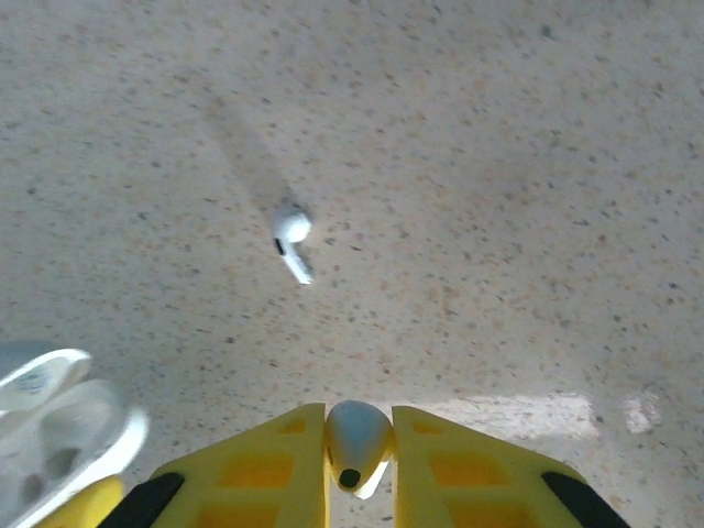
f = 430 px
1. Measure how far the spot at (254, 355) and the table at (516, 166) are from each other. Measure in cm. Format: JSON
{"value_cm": 14.1}
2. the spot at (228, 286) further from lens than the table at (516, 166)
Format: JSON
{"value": true}
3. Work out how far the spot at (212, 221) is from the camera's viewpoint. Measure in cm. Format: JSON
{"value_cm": 19.9}
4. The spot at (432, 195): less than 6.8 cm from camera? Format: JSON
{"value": false}
